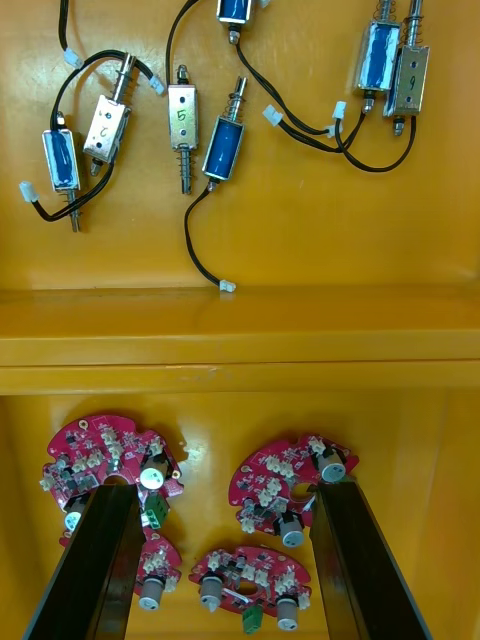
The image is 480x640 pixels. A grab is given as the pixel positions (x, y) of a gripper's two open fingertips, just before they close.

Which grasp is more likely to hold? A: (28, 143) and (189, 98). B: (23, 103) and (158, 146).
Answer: B

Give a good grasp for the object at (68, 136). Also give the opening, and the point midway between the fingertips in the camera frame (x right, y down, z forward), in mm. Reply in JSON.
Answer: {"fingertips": [[18, 76], [157, 180]], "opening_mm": 86, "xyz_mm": [-75, -96, 207]}

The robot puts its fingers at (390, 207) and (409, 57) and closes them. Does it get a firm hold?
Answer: No

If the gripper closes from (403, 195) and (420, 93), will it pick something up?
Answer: No

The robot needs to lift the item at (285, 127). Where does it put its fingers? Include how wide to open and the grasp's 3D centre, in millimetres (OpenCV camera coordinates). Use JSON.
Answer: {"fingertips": [[329, 188], [345, 83]], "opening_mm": 52, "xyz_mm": [56, -91, 206]}

